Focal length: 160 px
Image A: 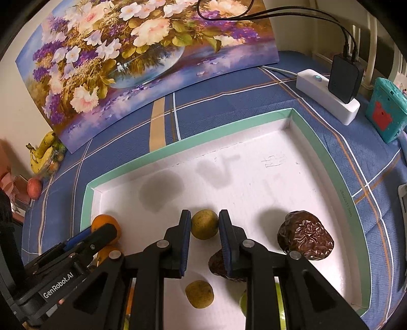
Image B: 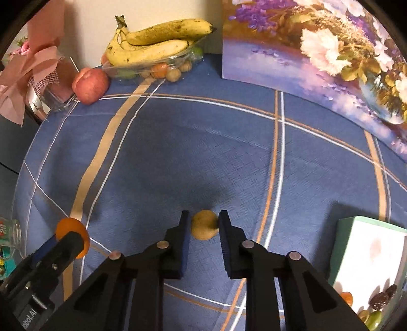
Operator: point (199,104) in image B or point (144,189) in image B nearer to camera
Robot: That would be point (144,189) in image B.
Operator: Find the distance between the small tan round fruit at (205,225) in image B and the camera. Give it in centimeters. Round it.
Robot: Roughly 13cm.
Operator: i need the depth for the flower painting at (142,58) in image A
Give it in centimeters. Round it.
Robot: 22cm or so.
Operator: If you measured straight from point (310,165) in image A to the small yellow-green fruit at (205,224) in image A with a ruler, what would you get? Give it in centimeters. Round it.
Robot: About 12cm.
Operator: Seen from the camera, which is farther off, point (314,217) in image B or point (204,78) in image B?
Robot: It's point (204,78) in image B.
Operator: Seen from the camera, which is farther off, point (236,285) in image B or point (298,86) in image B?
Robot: Point (298,86) in image B, I'd say.
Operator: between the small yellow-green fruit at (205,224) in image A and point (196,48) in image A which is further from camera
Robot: Point (196,48) in image A, by depth.
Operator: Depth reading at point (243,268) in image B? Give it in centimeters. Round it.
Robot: Its depth is about 7cm.
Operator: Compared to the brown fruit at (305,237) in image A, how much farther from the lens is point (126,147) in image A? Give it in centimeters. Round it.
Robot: 15cm more distance.
